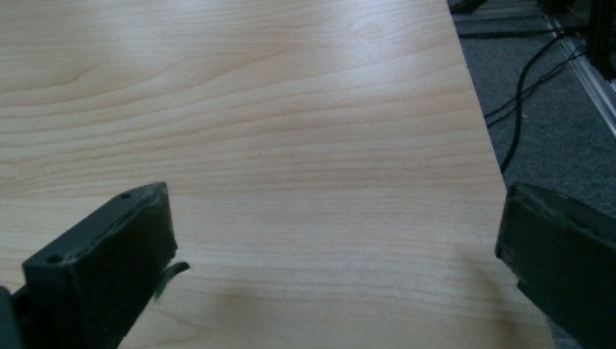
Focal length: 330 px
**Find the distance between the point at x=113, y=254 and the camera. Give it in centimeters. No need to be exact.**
6 cm

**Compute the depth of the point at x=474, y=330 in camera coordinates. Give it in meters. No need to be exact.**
0.09 m

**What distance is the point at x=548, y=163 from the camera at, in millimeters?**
861 mm

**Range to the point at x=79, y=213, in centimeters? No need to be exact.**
13 cm

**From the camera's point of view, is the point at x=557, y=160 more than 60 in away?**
no

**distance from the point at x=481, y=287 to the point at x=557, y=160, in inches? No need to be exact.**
38 in

